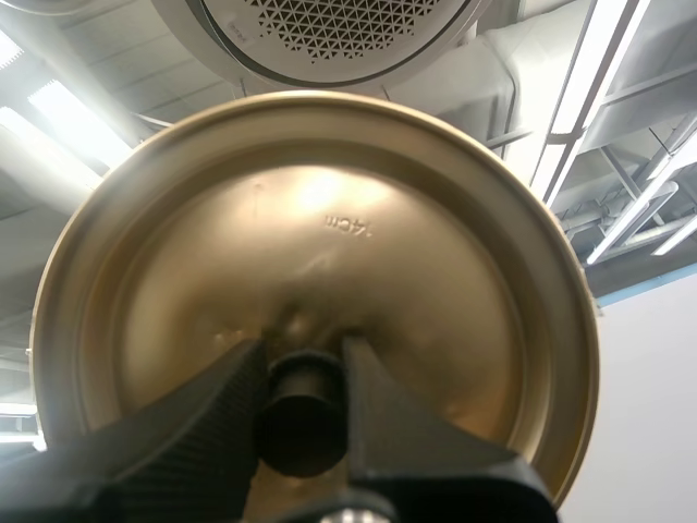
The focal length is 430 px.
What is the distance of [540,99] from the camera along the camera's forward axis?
1882 mm

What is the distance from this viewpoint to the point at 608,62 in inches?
51.03

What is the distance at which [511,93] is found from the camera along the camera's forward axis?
6.139 feet

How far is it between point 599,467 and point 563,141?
5.123 ft

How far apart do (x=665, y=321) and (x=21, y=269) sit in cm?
294.7

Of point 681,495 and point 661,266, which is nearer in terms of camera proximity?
point 681,495

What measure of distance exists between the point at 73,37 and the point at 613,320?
210.8 cm

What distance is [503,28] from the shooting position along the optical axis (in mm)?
1802

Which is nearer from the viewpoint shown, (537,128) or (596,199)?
(537,128)

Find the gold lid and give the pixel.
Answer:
(327, 251)

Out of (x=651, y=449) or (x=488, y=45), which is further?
(x=488, y=45)

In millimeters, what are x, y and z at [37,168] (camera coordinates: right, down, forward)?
(-1299, -376, 1708)

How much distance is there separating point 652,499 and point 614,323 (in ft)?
0.58

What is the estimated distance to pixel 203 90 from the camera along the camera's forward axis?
208.9cm

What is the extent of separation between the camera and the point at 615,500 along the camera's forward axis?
0.42 m

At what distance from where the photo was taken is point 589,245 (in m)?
3.61

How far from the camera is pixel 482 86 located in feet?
6.06

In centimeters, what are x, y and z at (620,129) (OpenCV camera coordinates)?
(135.5, -67.4, 215.2)
